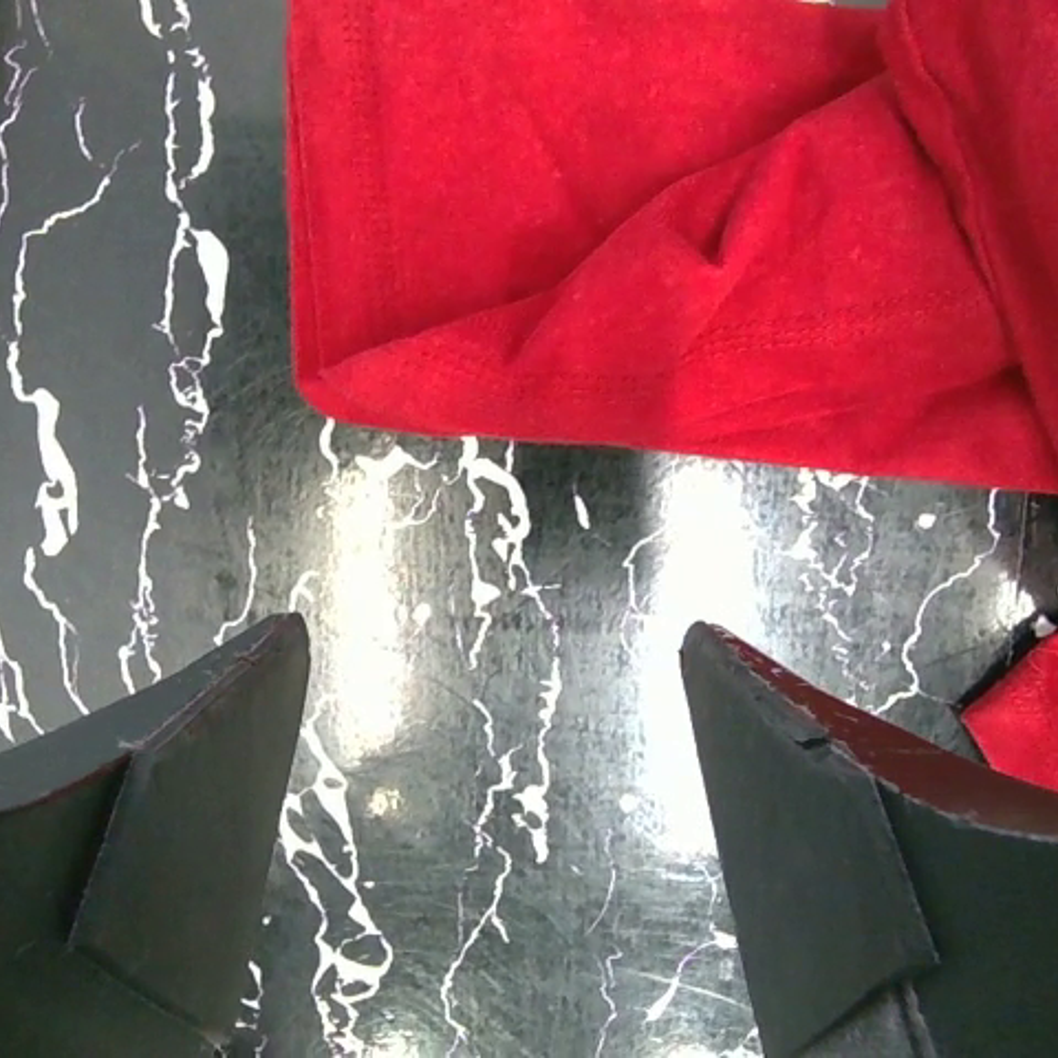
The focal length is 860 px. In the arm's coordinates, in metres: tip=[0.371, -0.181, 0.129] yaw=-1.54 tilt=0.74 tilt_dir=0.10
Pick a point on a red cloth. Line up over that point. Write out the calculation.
Red cloth: pixel (895, 241)
Going straight down, the gripper lands at: (522, 550)
Offset right in the picture ≈ 0.093 m
Offset up in the picture ≈ 0.086 m
Picture right, in the arm's axes = (cos(yaw), sin(yaw)) = (cos(-1.54), sin(-1.54)) = (0.031, -1.000)
Picture up, in the arm's axes = (-sin(yaw), cos(yaw)) = (1.000, 0.031)
Move = offset right × picture right + offset up × picture up = 0.093 × (0.031, -1.000) + 0.086 × (1.000, 0.031) = (0.089, -0.090) m
Target = tip + move = (0.371, -0.181) + (0.089, -0.090) = (0.460, -0.271) m
Length of the move = √(0.089² + (-0.090)²) = 0.127 m
Already lined up (within 0.02 m)? 0.127 ≥ 0.02, so no
